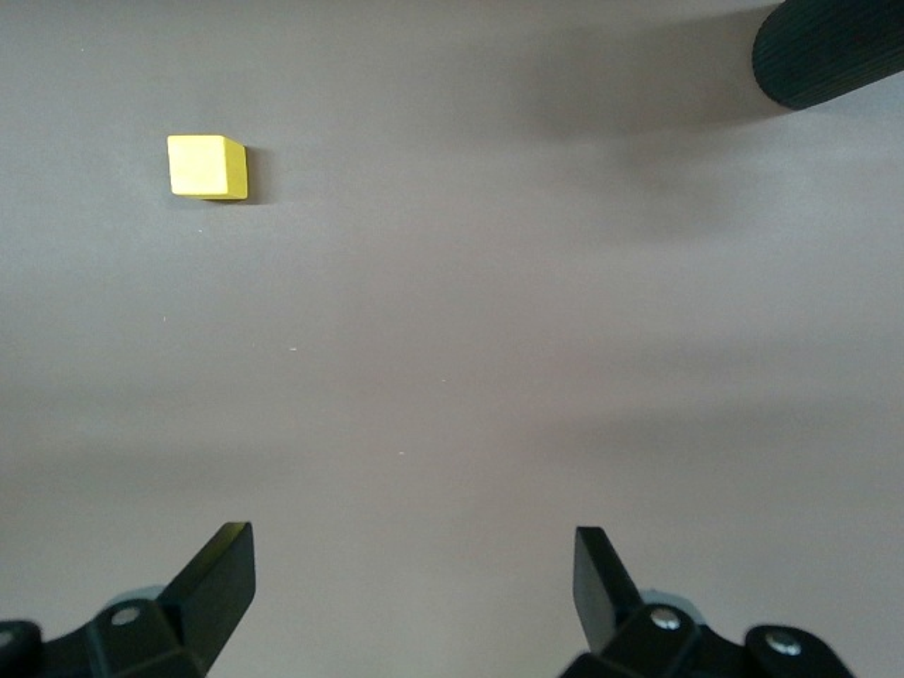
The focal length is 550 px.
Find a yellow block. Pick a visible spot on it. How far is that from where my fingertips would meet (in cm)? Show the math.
Where the fingertips would meet: pixel (419, 540), depth ~ 16.4 cm
Yellow block: pixel (208, 165), depth ~ 46.6 cm
Ahead = object depth - fingertip depth = 46.6 - 16.4 = 30.2 cm
Right of the fingertips ~ -20.2 cm
Down from the fingertips ~ -21.0 cm
Total distance = sqrt(ahead**2 + right**2 + down**2) = sqrt(30.2**2 + (-20.2)**2 + (-21.0)**2) = 42.0 cm
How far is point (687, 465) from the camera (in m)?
0.56
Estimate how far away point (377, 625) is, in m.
0.60
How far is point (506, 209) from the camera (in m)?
0.52
